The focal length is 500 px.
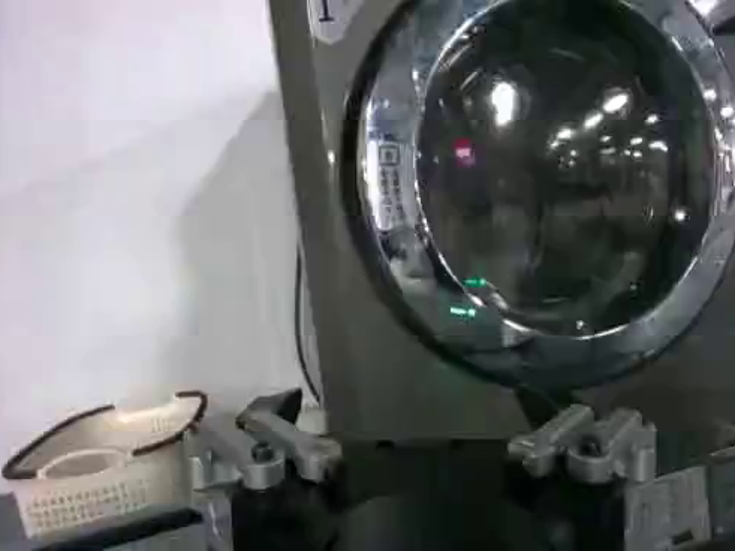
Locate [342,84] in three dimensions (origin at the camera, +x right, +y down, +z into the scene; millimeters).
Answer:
(-30, -235, 612)

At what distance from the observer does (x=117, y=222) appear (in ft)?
4.287

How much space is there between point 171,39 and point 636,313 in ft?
4.369

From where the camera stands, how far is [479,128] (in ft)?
2.151

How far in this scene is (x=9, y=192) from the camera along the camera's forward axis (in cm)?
125.6

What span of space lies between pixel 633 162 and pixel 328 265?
1.438ft

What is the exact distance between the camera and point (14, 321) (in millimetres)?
1250

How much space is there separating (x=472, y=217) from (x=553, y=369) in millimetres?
219

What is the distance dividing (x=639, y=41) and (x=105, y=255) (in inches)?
49.31

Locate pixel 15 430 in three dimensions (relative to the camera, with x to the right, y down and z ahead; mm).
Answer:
(-864, 382, 1247)

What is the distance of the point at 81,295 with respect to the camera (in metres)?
1.284

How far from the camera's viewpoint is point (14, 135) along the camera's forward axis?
49.74 inches

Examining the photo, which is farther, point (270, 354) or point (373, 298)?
point (270, 354)

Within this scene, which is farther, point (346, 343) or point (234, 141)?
point (234, 141)

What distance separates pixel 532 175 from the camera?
2.186 feet

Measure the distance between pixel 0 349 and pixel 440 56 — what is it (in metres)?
1.258

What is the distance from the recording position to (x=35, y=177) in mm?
1269

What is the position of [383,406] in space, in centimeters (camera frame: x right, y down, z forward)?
(2.1, 16.1, 60.5)

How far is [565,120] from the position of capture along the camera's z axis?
26.10 inches

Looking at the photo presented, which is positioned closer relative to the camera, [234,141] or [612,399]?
[612,399]

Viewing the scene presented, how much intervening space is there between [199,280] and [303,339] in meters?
0.319
